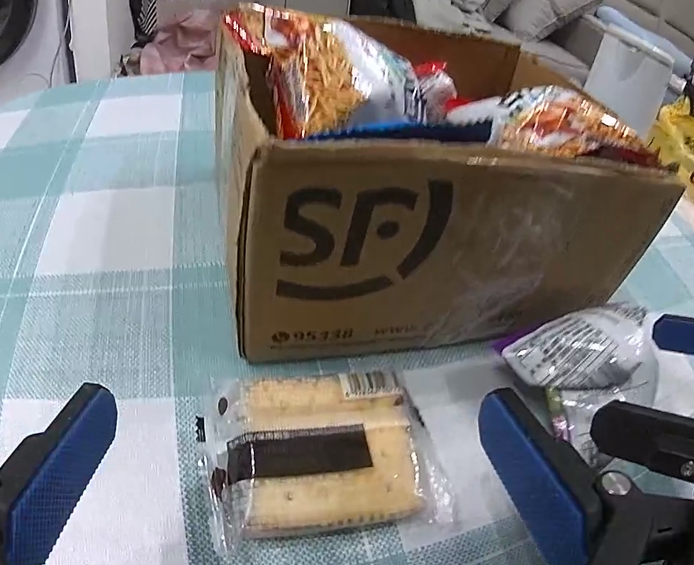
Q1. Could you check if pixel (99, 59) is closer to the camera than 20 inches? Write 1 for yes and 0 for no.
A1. 0

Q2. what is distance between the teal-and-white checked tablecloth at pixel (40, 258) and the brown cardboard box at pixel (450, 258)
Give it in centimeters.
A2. roughly 21.3 centimeters

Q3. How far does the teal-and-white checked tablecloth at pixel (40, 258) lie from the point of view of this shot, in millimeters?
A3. roughly 201 millimeters

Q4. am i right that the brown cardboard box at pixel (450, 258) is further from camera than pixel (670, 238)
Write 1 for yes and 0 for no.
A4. 0

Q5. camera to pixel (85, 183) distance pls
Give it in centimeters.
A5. roughly 25.1 centimeters

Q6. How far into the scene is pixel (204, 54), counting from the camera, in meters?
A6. roughly 1.491 meters

